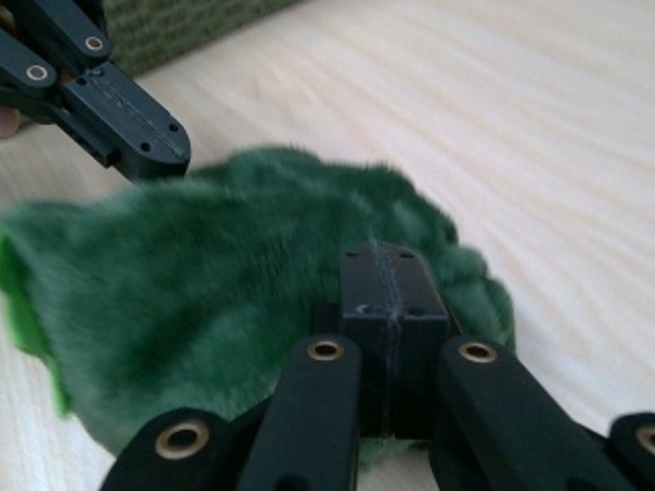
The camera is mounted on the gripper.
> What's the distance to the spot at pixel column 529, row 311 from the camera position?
The depth of the spot at pixel column 529, row 311 is 19 centimetres.
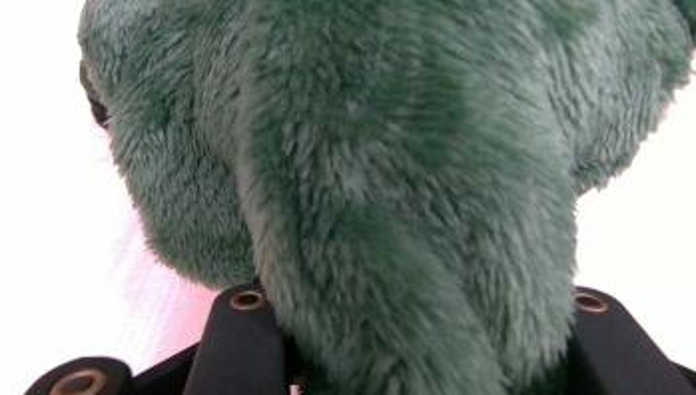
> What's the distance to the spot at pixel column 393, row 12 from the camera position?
The depth of the spot at pixel column 393, row 12 is 7 centimetres.
